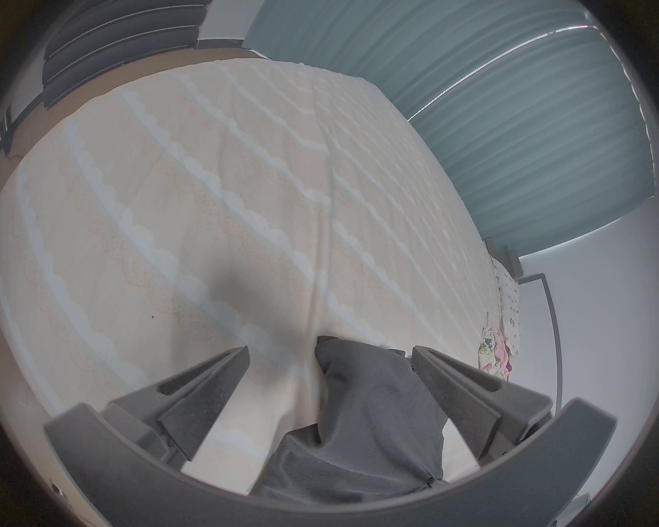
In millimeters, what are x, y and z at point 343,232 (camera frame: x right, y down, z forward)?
(18, -37, 208)

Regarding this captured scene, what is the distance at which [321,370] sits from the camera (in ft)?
0.47

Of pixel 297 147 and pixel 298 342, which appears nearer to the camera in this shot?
pixel 298 342

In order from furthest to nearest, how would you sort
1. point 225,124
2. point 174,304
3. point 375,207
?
point 375,207, point 225,124, point 174,304

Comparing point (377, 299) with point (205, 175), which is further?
point (377, 299)

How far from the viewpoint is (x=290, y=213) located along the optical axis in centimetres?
17.2

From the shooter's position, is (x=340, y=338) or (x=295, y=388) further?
(x=340, y=338)

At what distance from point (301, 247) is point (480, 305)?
2.441 feet

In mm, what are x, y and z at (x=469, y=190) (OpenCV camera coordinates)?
(1170, -608, 1179)

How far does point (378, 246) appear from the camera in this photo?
0.24 metres

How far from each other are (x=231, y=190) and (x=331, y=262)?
0.12m

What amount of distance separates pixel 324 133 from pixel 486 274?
1088 millimetres

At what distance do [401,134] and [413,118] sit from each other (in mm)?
791

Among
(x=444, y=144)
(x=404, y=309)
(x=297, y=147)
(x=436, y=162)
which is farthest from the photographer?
(x=444, y=144)

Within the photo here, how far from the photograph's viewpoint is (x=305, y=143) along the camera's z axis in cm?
21.5

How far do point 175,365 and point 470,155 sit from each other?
1723 millimetres

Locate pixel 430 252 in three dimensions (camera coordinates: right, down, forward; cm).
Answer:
(21.6, -2.3, 34.7)

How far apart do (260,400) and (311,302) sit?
0.09m

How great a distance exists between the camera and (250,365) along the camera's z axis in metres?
0.11

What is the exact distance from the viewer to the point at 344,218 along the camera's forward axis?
21.6 centimetres

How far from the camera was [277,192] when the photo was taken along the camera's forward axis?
0.17 metres

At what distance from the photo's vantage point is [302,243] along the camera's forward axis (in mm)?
170

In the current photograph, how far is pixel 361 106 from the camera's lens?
423mm
